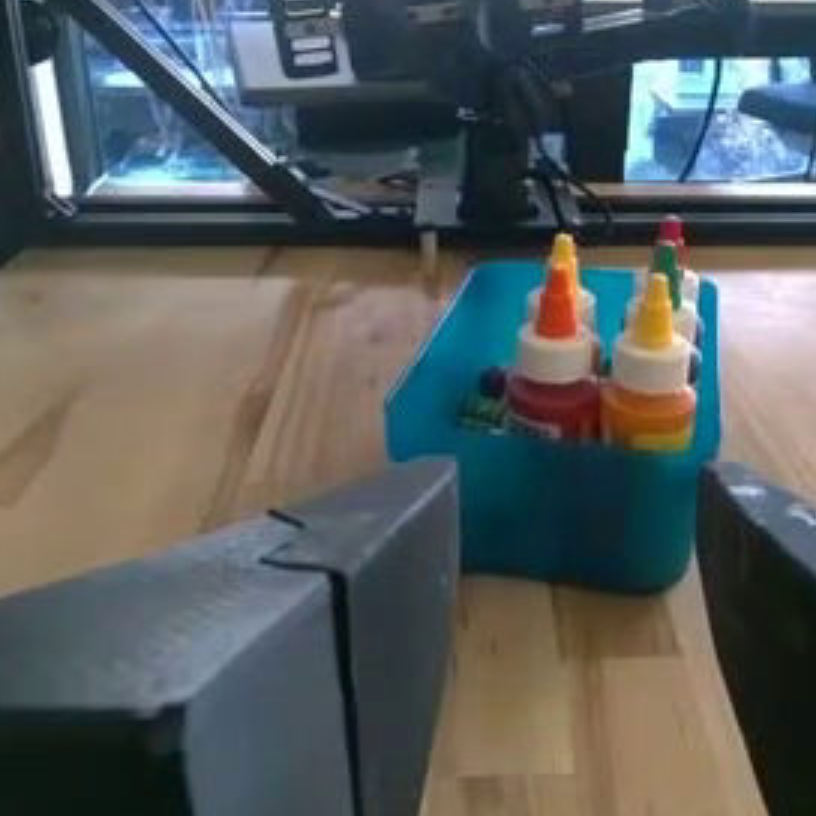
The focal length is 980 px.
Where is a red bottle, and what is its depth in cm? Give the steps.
Location: (550, 385)
Endpoints: (553, 268), (553, 436)
Size in pixels = 436 − 268 = 168 px
Physical size ≈ 6.0 cm
Depth = focal length × physical size / size in pixels = 980 × 6.0 / 168 = 35.0 cm
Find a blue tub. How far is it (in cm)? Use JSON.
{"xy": [577, 511], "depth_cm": 35.5}
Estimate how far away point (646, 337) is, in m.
0.346
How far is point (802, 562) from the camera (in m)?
0.078
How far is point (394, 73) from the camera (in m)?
0.581
